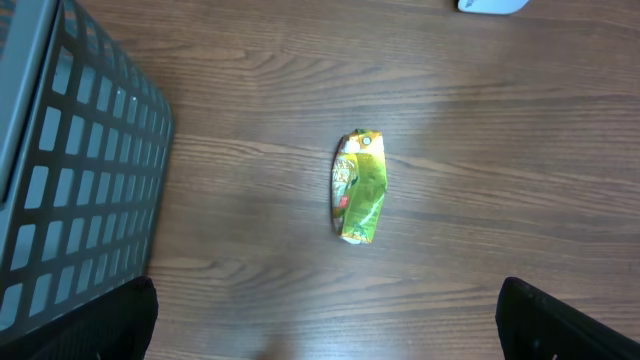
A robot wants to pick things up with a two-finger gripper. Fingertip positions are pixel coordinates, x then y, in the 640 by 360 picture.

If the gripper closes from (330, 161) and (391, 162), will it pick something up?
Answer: Yes

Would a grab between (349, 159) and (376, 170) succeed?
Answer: No

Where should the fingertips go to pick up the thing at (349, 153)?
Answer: [[329, 175], [396, 174]]

